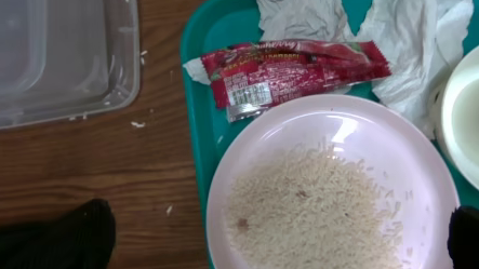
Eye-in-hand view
Question: camera fixed. does the plate at column 370, row 135 move left or right to get centred horizontally?
Answer: left

Question: Looking at the gripper camera image, is the red snack wrapper narrower than 10 cm? Write 1 for yes and 0 for no.
Answer: 1

Question: Is the plate at column 370, row 135 on the right-hand or left-hand side of the red snack wrapper in this picture?
Answer: right

